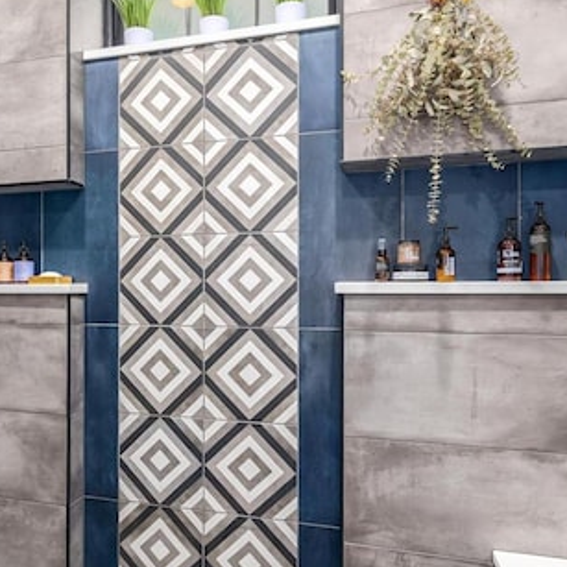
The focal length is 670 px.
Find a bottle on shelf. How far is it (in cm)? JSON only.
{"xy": [540, 246], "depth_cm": 152.4}
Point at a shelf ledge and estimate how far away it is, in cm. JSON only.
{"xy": [486, 289], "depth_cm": 146.2}
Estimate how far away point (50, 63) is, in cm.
179.0
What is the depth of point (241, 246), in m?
1.74
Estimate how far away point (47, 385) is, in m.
1.80
